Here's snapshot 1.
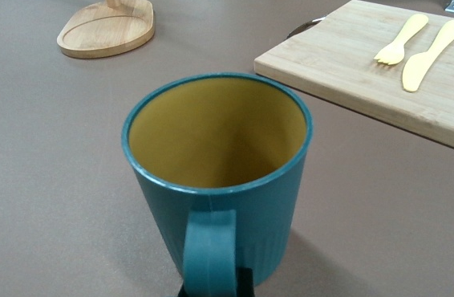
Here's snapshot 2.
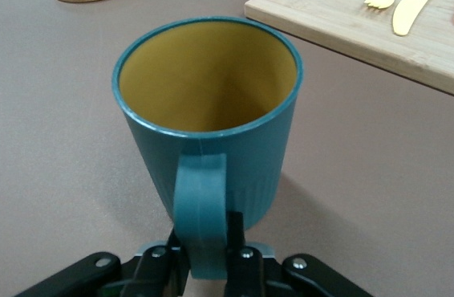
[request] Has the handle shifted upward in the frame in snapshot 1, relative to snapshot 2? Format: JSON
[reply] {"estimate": "no"}
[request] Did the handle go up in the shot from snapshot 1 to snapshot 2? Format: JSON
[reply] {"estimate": "yes"}
